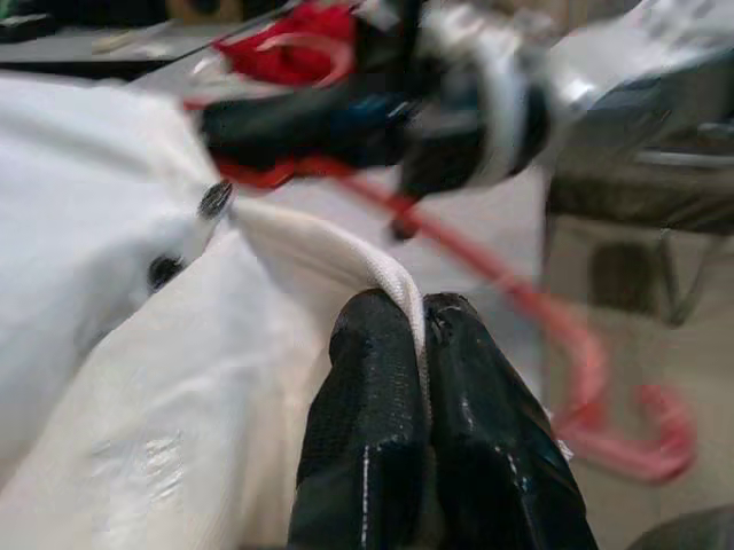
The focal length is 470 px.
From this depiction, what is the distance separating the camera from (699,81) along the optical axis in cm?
19.1

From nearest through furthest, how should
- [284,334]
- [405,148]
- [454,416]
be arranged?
[454,416] < [284,334] < [405,148]

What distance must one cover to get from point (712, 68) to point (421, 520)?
21.5cm

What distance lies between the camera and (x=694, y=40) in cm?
19.0

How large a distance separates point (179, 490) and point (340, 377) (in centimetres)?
3.2

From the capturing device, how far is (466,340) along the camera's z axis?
0.071 m

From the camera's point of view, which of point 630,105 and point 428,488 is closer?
point 428,488

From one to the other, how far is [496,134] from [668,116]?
3.24 inches

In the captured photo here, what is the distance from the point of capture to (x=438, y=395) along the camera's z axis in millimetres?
65

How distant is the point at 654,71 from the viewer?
7.36 inches

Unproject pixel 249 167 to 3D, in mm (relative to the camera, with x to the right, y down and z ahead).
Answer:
(-42, -37, 160)

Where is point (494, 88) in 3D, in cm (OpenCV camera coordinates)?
(4.6, -7.1, 17.8)

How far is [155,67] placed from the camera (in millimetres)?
893

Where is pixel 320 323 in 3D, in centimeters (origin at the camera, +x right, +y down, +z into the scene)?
(-1.2, 1.1, 10.7)

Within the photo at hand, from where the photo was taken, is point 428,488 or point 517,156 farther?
point 517,156

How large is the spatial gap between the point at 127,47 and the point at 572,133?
103.5 centimetres

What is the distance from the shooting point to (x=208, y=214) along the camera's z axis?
0.120m

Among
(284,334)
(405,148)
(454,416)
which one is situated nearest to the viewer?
(454,416)

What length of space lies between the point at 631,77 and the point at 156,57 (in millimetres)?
926

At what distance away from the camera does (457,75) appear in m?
0.182

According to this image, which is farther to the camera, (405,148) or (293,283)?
(405,148)

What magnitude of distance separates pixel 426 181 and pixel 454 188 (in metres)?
0.016

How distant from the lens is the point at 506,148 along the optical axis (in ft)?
0.612
